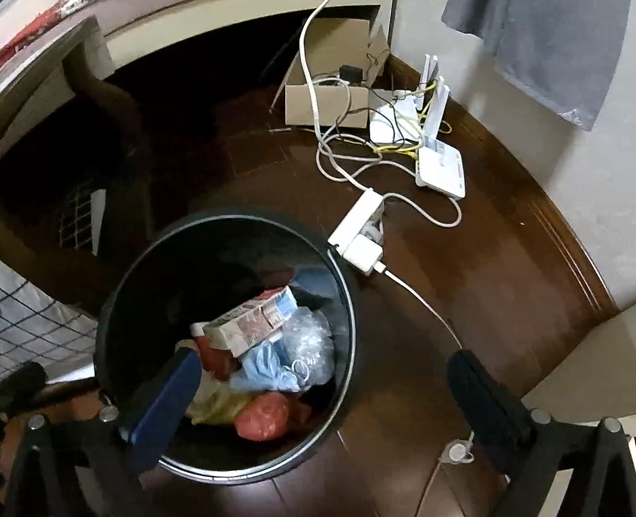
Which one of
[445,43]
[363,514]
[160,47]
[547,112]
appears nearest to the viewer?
[363,514]

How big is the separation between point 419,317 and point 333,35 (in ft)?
2.538

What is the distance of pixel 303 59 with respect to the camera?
0.356 metres

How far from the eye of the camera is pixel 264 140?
26.84 inches

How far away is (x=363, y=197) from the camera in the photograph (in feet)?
1.604

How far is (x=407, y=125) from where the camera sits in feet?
2.108

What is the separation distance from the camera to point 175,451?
0.185 meters

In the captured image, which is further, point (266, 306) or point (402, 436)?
point (402, 436)

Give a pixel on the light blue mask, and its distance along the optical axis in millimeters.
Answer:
[267,368], 304 millimeters

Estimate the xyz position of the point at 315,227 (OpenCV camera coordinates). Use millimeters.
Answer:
(-5, -57, 556)

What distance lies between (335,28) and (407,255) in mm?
668

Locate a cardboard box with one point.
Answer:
[325,97]

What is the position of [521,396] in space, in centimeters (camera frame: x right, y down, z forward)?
(34.7, 23.5, 38.4)

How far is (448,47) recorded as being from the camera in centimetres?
55.8

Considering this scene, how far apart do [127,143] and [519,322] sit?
904mm

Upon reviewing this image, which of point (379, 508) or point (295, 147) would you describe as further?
point (295, 147)

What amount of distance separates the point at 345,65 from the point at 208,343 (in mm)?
799

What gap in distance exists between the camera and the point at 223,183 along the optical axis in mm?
618

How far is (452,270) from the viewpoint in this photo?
0.501 metres

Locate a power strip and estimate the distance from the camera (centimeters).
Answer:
(359, 234), 47.5 centimeters
